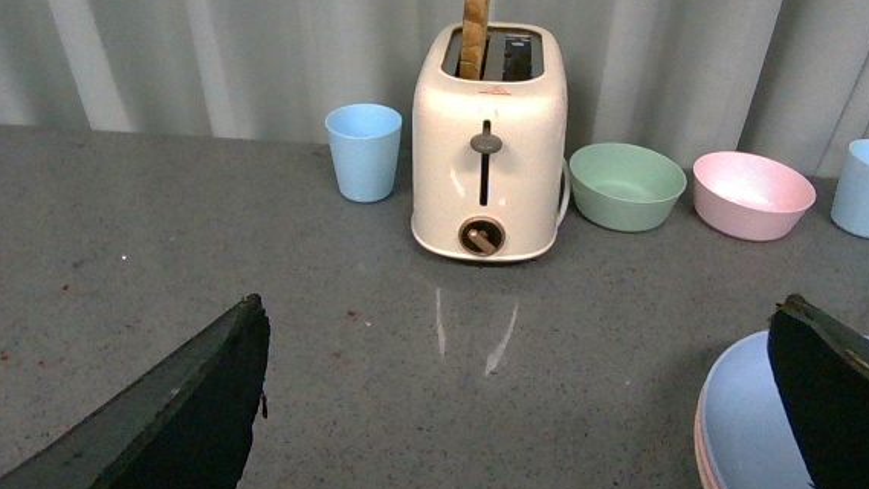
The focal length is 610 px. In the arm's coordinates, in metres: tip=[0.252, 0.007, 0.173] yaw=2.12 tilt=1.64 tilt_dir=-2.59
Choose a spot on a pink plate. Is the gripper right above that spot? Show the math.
Pink plate: pixel (706, 468)
Going straight down, the gripper lands: below the image
Error right in the image ~ 0.128 m
Error up in the image ~ 0.144 m
Image right, in the arm's axes = (cos(yaw), sin(yaw)) = (cos(2.12), sin(2.12)) = (-0.522, 0.853)
Image up, in the arm's axes = (-sin(yaw), cos(yaw)) = (-0.853, -0.522)
Move = error right * image right + error up * image up = 0.128 * (-0.522, 0.853) + 0.144 * (-0.853, -0.522) = (-0.190, 0.034) m
New position = tip + move = (0.252, 0.007) + (-0.190, 0.034) = (0.062, 0.041) m
Distance to move = sqrt((-0.190)**2 + 0.034**2) = 0.193 m
Lined up (within 0.02 m)? 0.193 >= 0.02, so no
